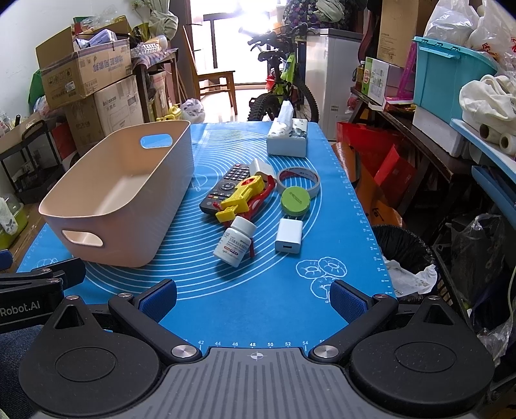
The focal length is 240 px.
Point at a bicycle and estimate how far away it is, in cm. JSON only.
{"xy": [287, 86], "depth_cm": 106.5}
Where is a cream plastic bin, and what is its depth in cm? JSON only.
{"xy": [138, 202], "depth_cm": 26.7}
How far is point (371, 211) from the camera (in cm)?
77.2
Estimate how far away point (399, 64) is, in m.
0.753
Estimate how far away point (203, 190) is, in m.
0.461
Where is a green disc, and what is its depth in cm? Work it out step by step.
Location: (294, 197)
Edge pixels: (281, 201), (310, 201)
Span in pixels = 310 - 281 = 29 px
Physical span ≈ 4.8 cm
Distance from the camera = focal length × physical span / span in pixels = 240 × 4.8 / 29 = 39.7 cm
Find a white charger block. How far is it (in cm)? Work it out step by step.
Location: (289, 234)
Edge pixels: (276, 234), (301, 237)
Span in pixels = √((301 - 276)² + (237 - 234)²) = 25 px
Physical span ≈ 3.5 cm
Distance from the camera = focal length × physical span / span in pixels = 240 × 3.5 / 25 = 33.6 cm
